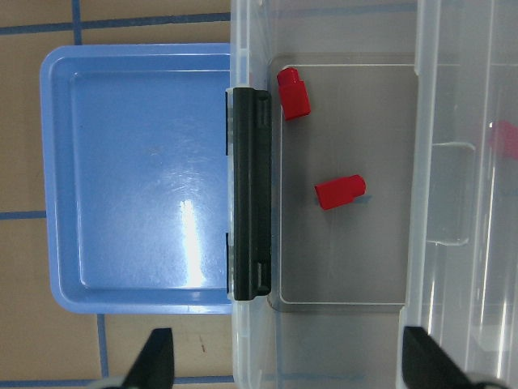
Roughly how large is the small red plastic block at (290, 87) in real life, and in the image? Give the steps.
Physical size ≈ 6.0 cm
Edge pixels: (286, 68), (298, 116)
Apparent size = √((298 - 286)² + (116 - 68)²) = 49 px
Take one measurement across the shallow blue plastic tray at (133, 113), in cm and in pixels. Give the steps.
Physical size ≈ 33.2 cm
Edge pixels: (135, 45), (135, 312)
Apparent size = 312 - 45 = 267 px
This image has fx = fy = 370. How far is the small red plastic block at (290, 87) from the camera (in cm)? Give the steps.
Distance from the camera = focal length × physical size / apparent size = 370 × 6.0 / 49 = 45.3 cm
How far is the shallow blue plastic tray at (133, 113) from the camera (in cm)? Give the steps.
Distance from the camera = focal length × physical size / apparent size = 370 × 33.2 / 267 = 46.0 cm
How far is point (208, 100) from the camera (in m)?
0.477
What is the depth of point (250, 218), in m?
0.316
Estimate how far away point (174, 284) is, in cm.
49.8
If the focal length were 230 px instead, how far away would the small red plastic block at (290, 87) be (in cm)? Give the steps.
Distance from the camera = focal length × physical size / apparent size = 230 × 6.0 / 49 = 28.2 cm
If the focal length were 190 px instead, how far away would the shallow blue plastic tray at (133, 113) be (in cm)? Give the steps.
Distance from the camera = focal length × physical size / apparent size = 190 × 33.2 / 267 = 23.6 cm
